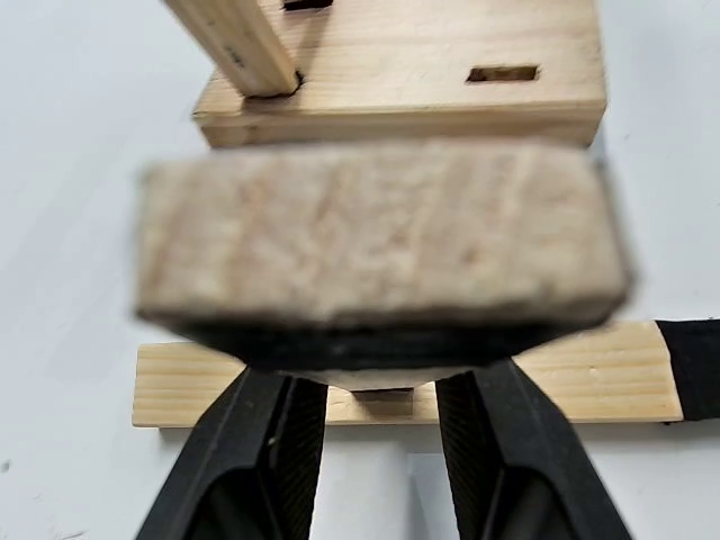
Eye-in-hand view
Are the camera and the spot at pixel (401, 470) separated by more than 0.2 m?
no
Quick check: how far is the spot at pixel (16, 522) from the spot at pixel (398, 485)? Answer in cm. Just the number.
17.1
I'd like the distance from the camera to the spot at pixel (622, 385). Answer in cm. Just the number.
12.6
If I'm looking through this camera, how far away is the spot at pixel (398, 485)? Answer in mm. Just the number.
124
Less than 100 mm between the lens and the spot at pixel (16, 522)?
no
